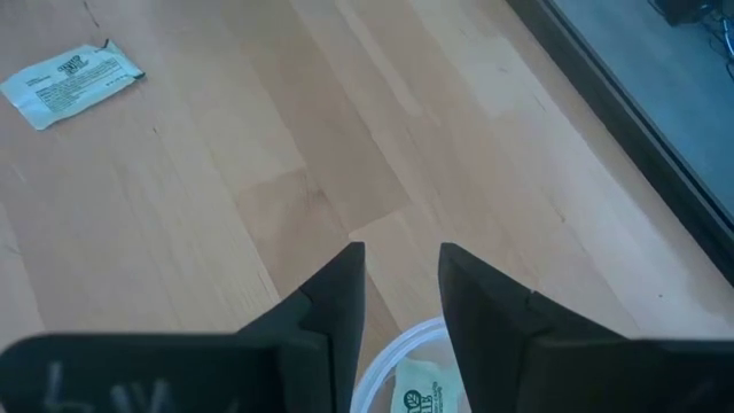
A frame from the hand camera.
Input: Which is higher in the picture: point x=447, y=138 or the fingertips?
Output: point x=447, y=138
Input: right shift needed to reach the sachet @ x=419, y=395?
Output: yes
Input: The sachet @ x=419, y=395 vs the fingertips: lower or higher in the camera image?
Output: lower
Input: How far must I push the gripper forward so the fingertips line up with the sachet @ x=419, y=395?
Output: roughly 4.3 centimeters
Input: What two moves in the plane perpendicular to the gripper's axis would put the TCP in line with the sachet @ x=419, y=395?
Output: right: 1.5 centimeters, down: 9.6 centimeters
